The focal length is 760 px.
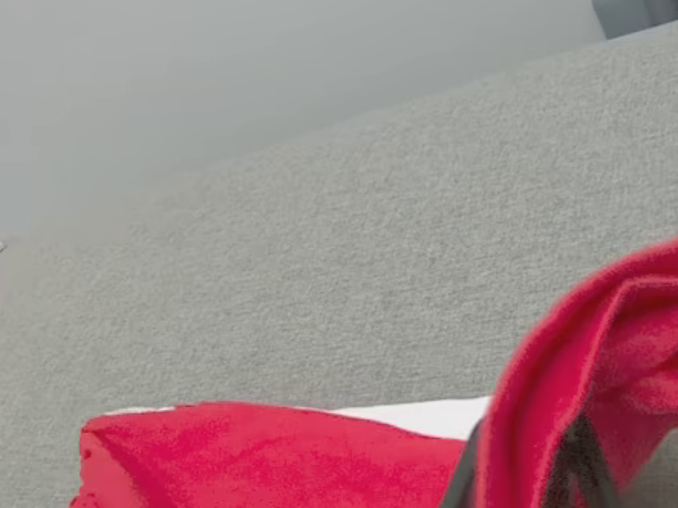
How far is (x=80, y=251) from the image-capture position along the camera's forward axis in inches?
20.73

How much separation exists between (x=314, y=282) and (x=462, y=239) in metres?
0.07

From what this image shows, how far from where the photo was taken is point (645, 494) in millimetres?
180

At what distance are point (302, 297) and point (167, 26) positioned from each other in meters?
0.50

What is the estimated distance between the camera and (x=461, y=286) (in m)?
0.27

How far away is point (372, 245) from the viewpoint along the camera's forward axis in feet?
1.07

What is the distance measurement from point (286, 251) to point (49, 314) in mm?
185

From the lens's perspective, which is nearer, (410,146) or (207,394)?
(207,394)

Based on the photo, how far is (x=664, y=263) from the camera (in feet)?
0.29

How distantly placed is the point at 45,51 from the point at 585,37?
0.52 m

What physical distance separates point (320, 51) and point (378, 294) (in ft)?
1.55

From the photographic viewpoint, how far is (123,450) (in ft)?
0.90

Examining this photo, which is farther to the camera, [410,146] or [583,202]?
[410,146]

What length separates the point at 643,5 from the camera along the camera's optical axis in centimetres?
58.6

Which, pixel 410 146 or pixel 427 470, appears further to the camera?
pixel 410 146

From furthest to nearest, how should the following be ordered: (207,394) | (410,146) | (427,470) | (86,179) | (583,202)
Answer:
(86,179) → (410,146) → (207,394) → (583,202) → (427,470)

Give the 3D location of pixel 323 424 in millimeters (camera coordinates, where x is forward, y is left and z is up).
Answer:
(237, 5, -53)

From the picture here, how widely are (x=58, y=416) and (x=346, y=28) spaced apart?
0.44 meters

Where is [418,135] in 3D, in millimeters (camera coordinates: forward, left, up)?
(376, -39, 57)

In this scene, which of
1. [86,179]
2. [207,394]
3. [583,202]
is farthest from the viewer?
[86,179]

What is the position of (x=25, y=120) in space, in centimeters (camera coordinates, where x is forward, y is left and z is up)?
(92.1, 32.3, 13.6)

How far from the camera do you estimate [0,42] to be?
0.84m

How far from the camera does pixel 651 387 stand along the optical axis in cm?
9.6
